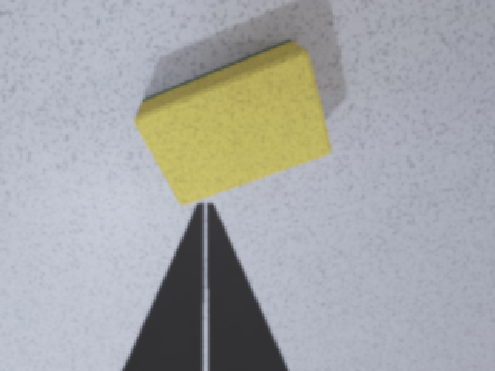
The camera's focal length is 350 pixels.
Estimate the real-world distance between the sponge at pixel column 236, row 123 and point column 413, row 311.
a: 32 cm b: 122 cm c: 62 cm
a
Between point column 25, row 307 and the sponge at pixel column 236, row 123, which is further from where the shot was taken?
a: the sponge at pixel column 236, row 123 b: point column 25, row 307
b
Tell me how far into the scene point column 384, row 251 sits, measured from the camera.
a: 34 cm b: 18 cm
a
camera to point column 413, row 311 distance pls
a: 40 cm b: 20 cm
a
